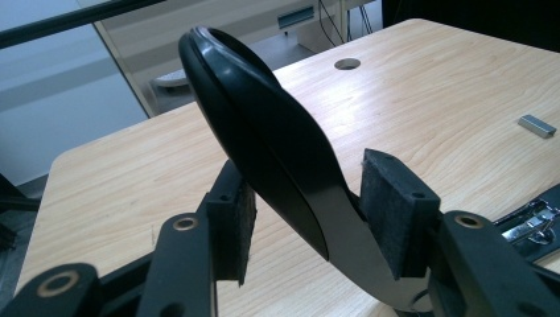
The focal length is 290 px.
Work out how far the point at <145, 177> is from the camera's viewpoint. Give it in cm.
40.9cm
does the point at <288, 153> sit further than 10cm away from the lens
No
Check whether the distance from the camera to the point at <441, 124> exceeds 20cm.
Yes
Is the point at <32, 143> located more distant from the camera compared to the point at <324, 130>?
Yes
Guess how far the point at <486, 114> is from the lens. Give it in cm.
37.8cm
